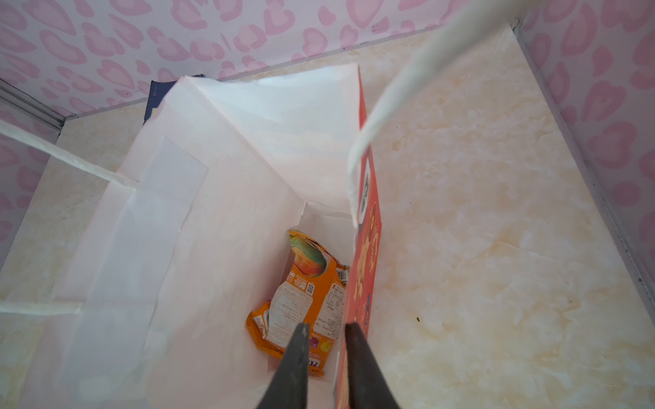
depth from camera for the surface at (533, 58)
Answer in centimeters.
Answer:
45.5 centimeters
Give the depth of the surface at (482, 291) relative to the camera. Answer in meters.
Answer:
0.301 meters
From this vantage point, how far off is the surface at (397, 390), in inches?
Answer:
11.2 inches
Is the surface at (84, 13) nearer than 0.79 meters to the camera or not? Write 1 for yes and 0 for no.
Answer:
1
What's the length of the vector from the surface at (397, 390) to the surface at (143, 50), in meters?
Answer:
0.775 meters
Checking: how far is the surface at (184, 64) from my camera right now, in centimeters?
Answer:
55.0 centimeters
